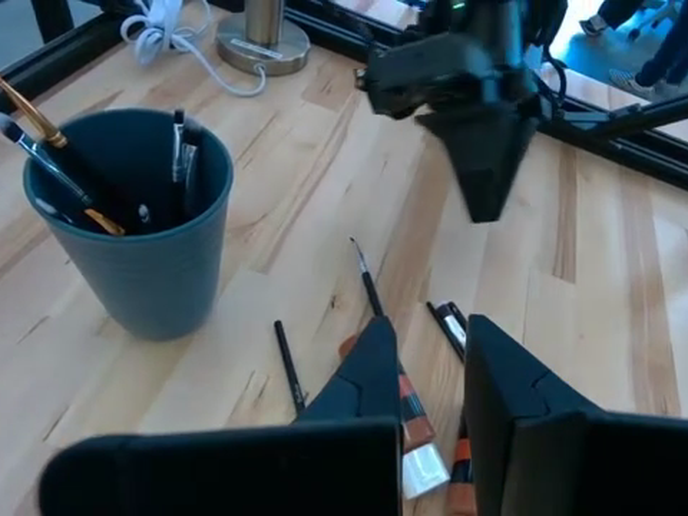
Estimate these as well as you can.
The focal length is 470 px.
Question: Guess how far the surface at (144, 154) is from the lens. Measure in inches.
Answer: 10.0 in

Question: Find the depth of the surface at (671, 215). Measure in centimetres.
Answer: 48.2 cm

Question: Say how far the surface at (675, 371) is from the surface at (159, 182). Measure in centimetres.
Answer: 40.7 cm

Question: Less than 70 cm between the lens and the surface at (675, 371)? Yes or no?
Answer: Yes

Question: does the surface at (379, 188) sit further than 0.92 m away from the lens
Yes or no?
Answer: No

